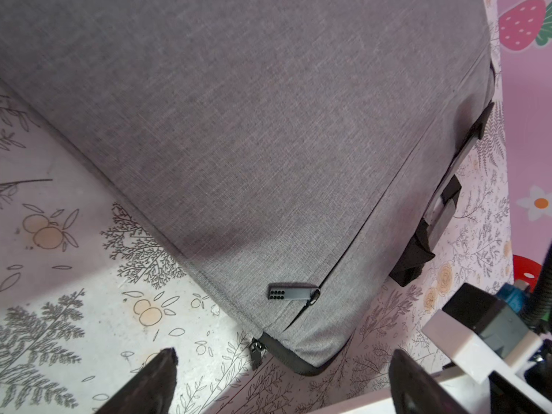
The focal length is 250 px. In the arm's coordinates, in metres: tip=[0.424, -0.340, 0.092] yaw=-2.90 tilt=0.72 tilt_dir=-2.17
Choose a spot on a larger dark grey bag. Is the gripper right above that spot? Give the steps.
Larger dark grey bag: pixel (270, 120)
Where the gripper would land: (245, 321)
Gap right in the image: about 0.011 m
Gap up in the image: about 0.097 m
Image right, in the arm's axes = (cos(yaw), sin(yaw)) = (cos(-2.90), sin(-2.90)) = (-0.971, -0.239)
Image up, in the arm's axes = (-sin(yaw), cos(yaw)) = (0.239, -0.971)
Move = gap right * image right + gap up * image up = 0.011 * (-0.971, -0.239) + 0.097 * (0.239, -0.971) = (0.013, -0.097) m
Target = tip + move = (0.424, -0.340) + (0.013, -0.097) = (0.437, -0.437) m
Length of the move = sqrt(0.013^2 + (-0.097)^2) = 0.098 m
Lined up (within 0.02 m)? 0.098 >= 0.02, so no
